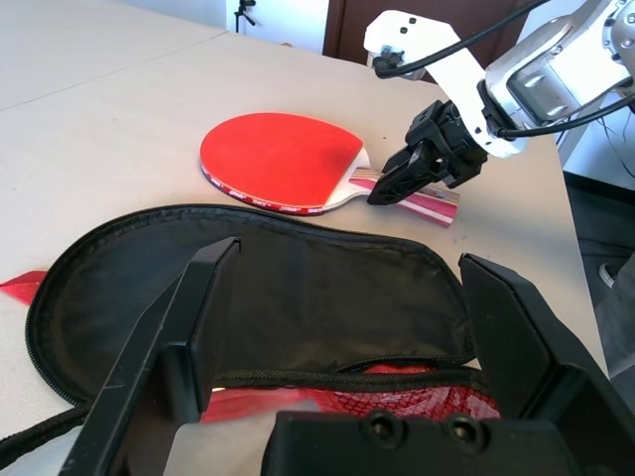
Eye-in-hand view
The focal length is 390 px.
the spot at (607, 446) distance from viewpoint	7.0 cm.
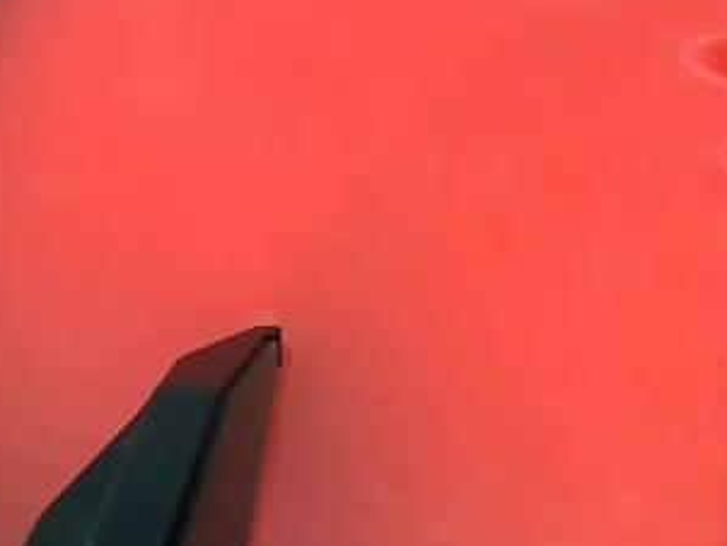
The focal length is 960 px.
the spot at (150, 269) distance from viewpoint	14.6 cm.
